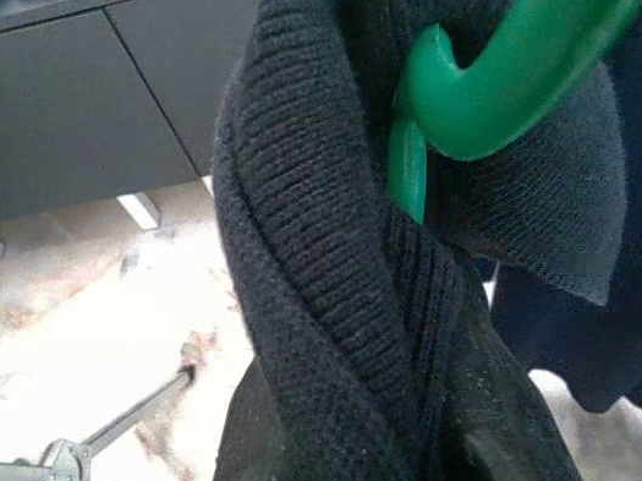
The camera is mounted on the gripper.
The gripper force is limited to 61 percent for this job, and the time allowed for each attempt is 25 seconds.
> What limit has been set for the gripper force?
The gripper force is limited to 61 percent.
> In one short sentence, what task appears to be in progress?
A dark garment appears to be being hung on or taken off a green hook.
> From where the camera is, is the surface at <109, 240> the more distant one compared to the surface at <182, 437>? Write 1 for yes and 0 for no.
1
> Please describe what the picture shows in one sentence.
The picture shows a dark ribbed-knit garment close to the camera with a curved green hook against it, and grey panelled furniture above a brightly lit floor in the background.
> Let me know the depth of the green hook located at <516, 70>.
Roughly 0.060 m.
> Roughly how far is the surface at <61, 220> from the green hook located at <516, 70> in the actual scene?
1.243 m
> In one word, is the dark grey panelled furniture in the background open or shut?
Shut
